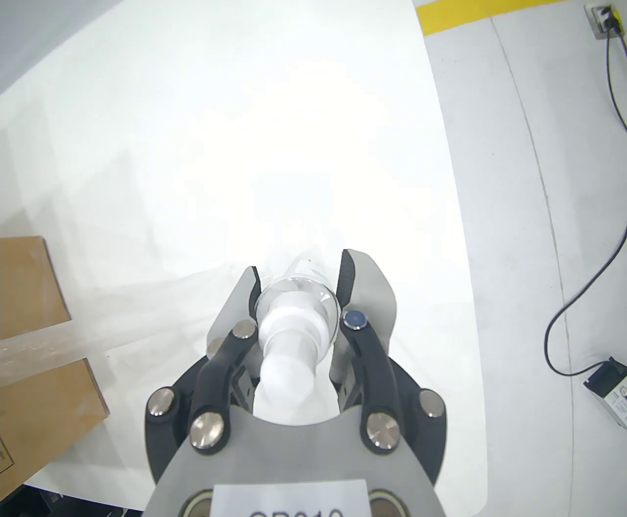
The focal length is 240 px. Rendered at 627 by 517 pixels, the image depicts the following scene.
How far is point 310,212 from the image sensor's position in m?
0.201

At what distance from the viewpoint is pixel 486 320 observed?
739mm

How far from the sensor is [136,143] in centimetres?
21.8

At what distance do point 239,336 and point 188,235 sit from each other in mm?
170

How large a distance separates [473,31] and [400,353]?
1011 mm

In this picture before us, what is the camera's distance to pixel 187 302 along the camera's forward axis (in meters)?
0.234

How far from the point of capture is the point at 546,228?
67.6 cm

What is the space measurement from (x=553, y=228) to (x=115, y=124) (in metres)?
1.049

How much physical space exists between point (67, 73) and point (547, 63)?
1.148 metres

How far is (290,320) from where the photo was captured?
0.084 m

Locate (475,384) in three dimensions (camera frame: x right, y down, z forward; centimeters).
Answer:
(14.3, 10.8, 19.3)

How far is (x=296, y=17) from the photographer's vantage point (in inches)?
7.15

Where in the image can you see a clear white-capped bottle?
[296,301]

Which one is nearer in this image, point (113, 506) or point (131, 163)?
point (131, 163)

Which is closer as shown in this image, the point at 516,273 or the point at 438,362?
the point at 438,362

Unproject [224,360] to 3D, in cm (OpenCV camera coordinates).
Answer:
(-2.6, 3.3, 7.6)

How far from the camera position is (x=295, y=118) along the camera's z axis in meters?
0.193

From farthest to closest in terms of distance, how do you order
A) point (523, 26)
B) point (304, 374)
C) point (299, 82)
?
point (523, 26)
point (299, 82)
point (304, 374)
